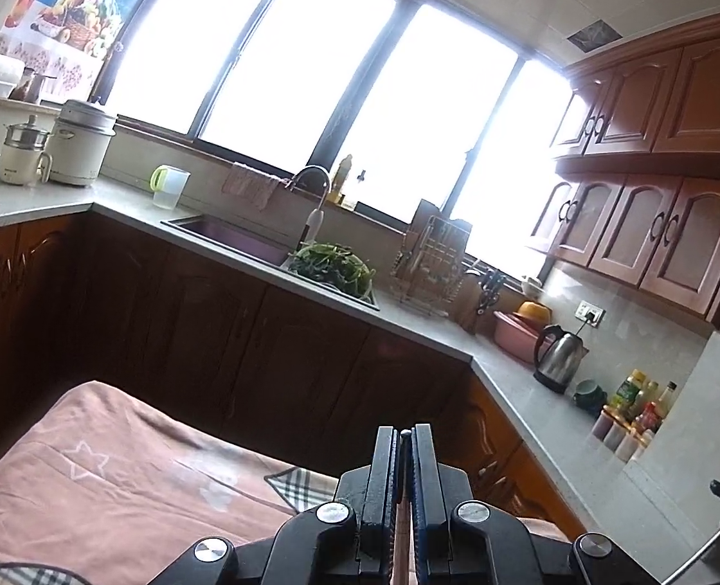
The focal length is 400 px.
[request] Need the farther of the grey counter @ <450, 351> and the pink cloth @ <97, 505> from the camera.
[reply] the grey counter
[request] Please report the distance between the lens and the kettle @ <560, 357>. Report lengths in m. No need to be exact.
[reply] about 1.35 metres
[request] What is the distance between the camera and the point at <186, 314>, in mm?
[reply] about 1226 millimetres
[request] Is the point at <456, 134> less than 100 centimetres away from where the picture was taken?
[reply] no
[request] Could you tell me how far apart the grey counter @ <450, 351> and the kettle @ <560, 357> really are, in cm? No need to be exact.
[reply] about 45 centimetres
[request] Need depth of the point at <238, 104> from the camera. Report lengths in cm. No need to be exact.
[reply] about 178 centimetres
